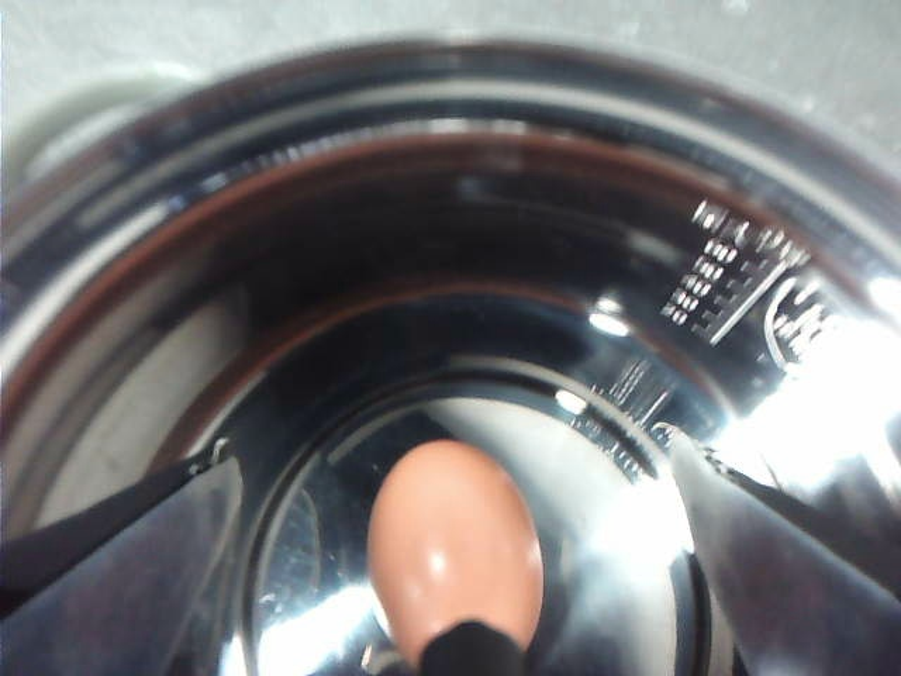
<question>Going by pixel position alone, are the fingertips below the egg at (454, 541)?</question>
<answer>no</answer>
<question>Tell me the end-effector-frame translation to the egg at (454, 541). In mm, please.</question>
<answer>left by 2, down by 22, forward by 1</answer>
